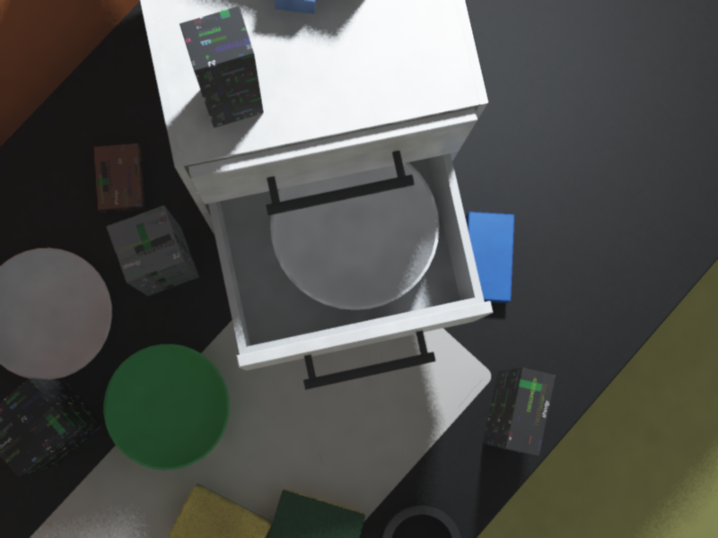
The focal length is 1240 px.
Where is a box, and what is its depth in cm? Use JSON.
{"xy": [223, 65], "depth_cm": 91.8}
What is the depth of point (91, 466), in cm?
153.5
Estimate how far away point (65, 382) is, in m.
1.53
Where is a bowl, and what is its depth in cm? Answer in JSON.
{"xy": [51, 313], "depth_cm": 154.9}
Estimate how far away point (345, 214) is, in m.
1.41
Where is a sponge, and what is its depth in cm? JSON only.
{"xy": [216, 518], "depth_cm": 149.5}
